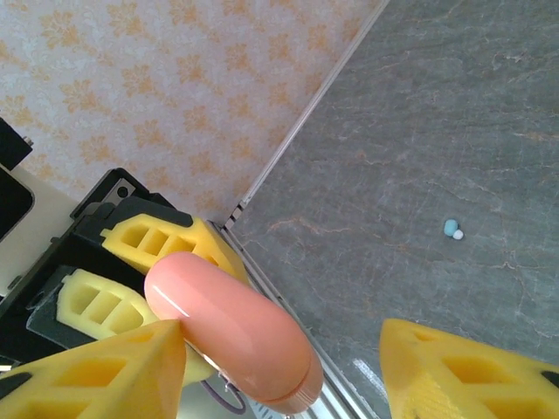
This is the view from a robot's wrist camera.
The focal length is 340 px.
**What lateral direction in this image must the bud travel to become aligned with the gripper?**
Left

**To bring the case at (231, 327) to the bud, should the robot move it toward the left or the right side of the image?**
Right

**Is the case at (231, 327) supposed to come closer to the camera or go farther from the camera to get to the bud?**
Farther

